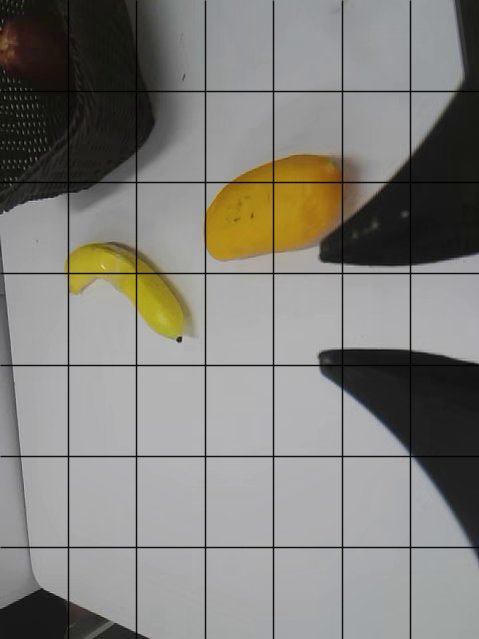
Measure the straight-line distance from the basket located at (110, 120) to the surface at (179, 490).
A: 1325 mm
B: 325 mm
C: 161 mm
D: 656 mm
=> B: 325 mm
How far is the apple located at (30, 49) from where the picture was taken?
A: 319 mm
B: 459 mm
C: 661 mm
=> B: 459 mm
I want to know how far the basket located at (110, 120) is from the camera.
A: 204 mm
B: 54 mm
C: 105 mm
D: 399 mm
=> D: 399 mm
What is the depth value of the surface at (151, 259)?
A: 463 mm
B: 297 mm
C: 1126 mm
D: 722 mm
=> A: 463 mm
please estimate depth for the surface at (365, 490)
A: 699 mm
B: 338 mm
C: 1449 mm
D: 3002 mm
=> B: 338 mm
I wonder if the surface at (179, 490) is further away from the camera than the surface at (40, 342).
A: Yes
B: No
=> B: No
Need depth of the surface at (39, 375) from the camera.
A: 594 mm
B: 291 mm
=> A: 594 mm
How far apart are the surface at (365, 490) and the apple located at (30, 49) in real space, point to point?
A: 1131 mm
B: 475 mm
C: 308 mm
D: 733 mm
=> B: 475 mm
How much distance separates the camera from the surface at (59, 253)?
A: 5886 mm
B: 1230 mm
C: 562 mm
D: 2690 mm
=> C: 562 mm
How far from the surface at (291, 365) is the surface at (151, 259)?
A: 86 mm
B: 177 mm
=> B: 177 mm
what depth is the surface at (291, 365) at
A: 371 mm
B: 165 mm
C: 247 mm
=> A: 371 mm
